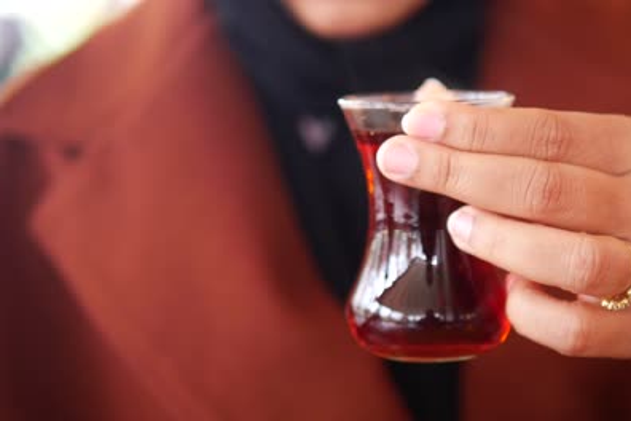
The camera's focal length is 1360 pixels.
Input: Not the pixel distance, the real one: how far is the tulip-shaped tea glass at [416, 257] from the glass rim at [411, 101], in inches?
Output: 2.0 in.
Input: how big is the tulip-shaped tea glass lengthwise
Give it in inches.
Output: 3.5 in.
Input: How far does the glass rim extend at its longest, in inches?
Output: 2.3 in.
